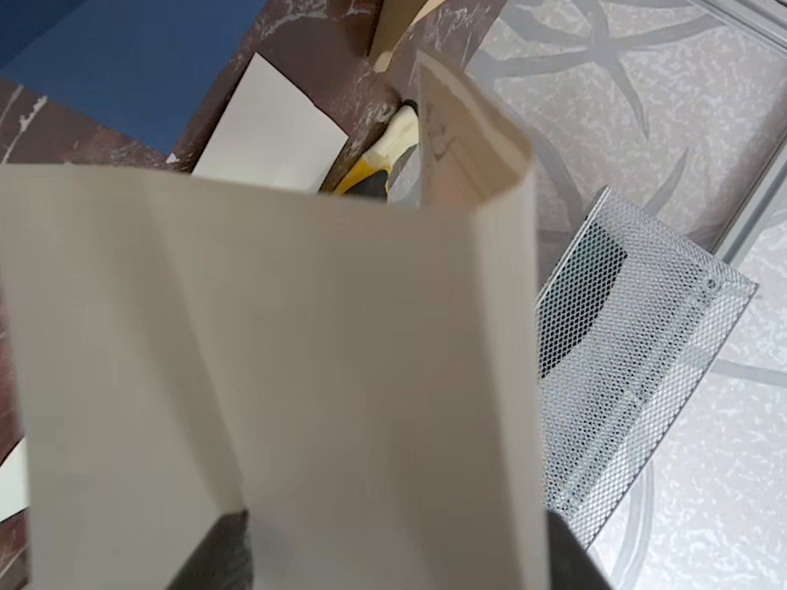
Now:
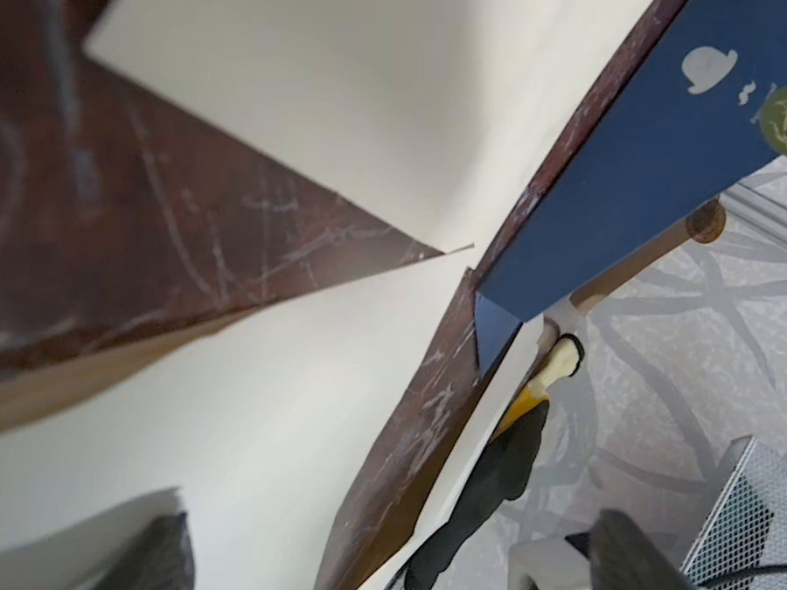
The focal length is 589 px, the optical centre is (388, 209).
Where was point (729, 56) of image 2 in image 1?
out of view
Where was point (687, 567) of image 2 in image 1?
[536, 307]
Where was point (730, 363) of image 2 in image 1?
[608, 117]
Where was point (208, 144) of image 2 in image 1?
out of view
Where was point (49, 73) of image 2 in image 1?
out of view
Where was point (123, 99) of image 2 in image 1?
out of view
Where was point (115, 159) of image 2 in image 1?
out of view
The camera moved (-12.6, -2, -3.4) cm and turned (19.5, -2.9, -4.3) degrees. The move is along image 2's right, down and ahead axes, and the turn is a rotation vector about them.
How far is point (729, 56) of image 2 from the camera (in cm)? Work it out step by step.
Same point in image 1: out of view, so can't triangulate
Depth ~ 21.0 cm
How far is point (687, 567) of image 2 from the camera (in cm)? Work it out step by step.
Same point in image 1: (536, 307)
Lens distortion: small, but non-square pixels can throw off triangulation
Depth ~ 58.7 cm
